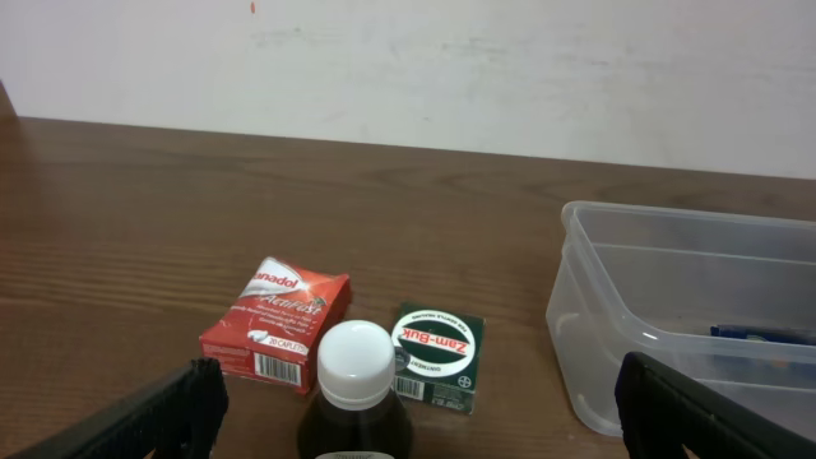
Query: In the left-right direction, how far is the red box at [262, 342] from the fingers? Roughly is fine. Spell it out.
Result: four inches left
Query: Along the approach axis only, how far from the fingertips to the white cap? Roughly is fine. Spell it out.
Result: two inches
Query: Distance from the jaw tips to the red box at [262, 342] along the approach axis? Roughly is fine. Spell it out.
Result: five inches
